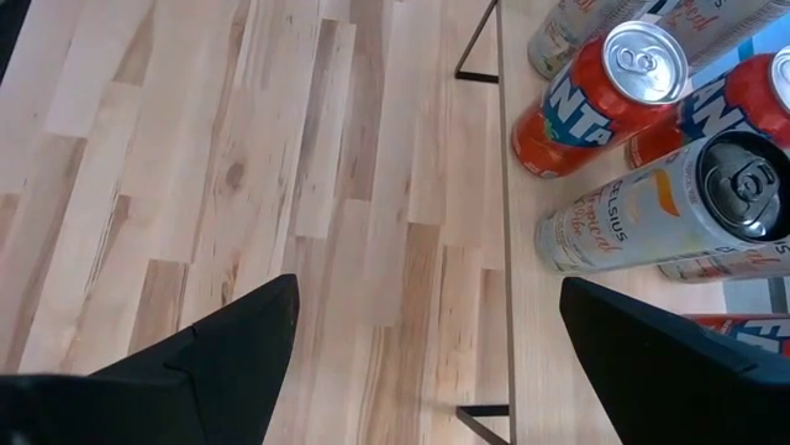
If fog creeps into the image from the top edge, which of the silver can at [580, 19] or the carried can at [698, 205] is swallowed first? the silver can
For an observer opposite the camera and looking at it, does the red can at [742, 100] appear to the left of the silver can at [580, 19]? yes
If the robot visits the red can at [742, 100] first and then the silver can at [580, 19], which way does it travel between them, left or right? left
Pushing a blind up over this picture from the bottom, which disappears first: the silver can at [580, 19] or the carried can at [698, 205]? the carried can
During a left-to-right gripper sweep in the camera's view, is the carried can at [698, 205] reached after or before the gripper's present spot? after
